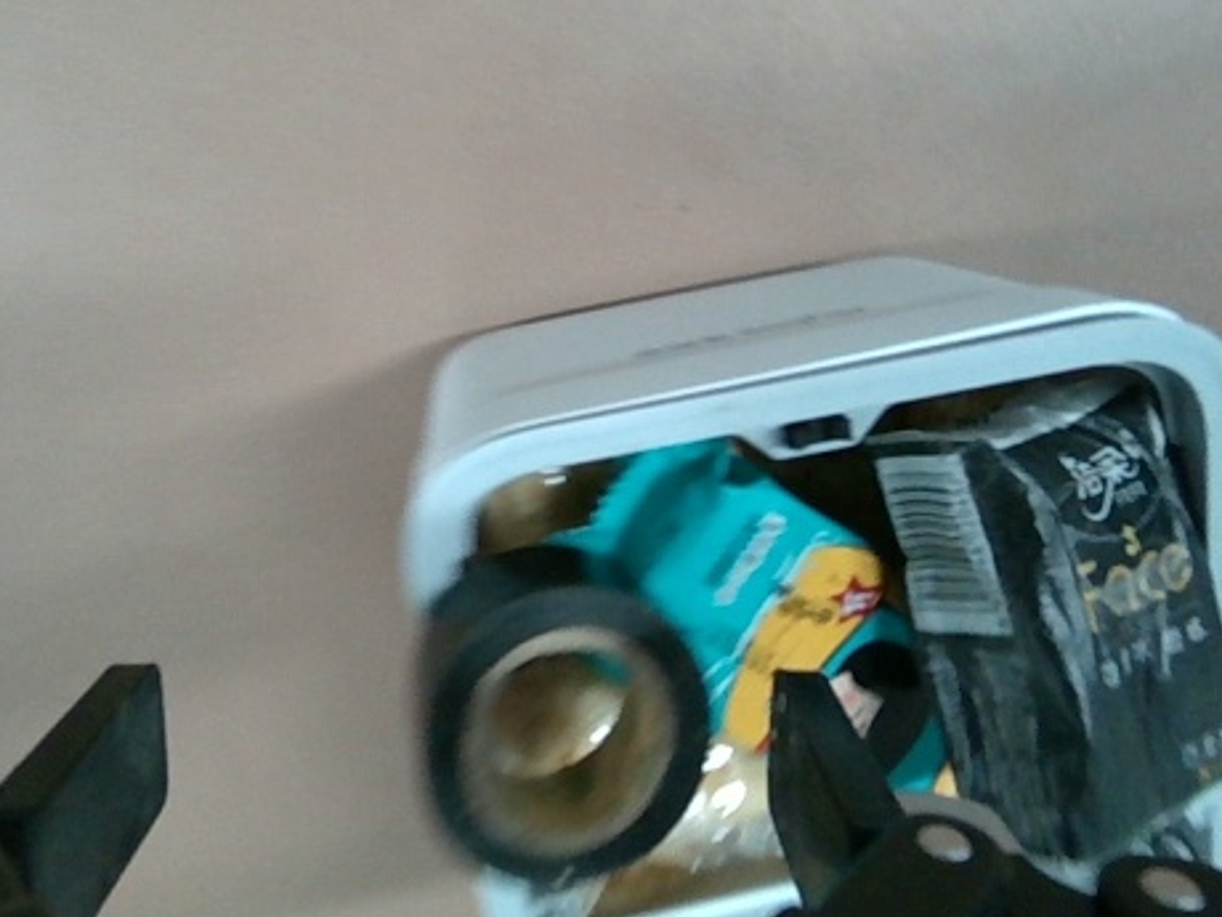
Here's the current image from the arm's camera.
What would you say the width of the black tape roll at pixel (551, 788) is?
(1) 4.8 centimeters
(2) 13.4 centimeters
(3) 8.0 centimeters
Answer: 1
